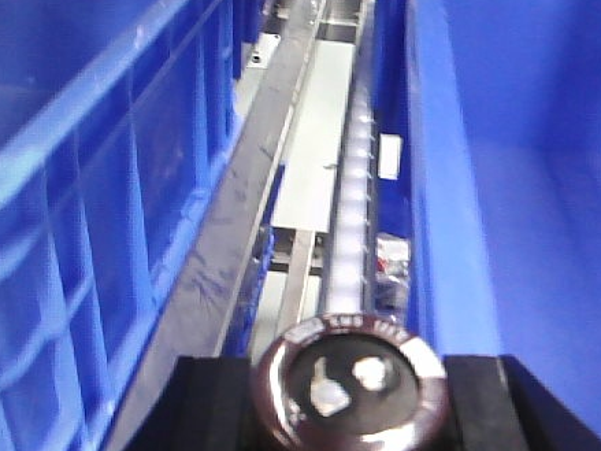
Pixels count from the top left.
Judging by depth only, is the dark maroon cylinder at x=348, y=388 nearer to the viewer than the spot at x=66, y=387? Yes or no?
yes

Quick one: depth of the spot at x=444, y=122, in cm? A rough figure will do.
roughly 24 cm

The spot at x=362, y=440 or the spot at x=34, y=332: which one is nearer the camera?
the spot at x=362, y=440

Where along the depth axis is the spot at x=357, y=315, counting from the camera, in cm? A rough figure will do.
roughly 11 cm

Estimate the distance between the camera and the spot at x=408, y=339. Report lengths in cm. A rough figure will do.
roughly 11 cm

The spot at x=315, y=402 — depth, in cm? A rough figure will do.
roughly 10 cm

